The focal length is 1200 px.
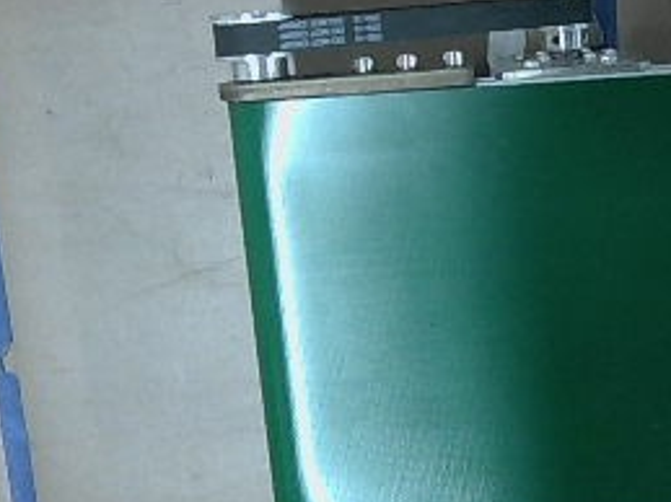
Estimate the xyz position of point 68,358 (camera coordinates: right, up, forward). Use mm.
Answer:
(-103, -42, 488)

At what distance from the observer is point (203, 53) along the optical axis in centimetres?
45.1

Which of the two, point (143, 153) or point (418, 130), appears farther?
point (143, 153)

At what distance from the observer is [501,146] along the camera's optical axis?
1.229 ft

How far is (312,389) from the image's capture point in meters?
0.401

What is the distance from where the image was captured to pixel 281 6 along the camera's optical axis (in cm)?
44.3

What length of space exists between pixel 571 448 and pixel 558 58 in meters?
0.130

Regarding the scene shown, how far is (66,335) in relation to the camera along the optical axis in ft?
1.594

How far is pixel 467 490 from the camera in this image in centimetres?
40.2

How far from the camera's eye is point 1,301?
48.5 cm

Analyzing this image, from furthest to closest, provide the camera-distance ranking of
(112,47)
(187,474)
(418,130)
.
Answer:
(187,474) > (112,47) > (418,130)

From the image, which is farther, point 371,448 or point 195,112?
point 195,112

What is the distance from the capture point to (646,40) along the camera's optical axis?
430mm

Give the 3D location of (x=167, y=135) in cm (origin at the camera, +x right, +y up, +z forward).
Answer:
(-6.3, 4.4, 46.1)

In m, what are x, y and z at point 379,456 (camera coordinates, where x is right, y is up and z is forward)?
(0.015, -0.068, 0.404)

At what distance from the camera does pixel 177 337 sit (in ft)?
1.577

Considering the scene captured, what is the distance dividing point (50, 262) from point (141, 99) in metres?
0.074

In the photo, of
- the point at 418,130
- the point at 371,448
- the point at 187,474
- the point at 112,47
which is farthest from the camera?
the point at 187,474

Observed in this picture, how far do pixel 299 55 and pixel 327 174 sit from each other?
3.9 cm

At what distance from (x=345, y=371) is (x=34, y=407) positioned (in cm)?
15.7

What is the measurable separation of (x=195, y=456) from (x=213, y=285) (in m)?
0.072

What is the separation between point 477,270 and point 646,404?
0.235ft

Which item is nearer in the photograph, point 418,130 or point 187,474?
point 418,130
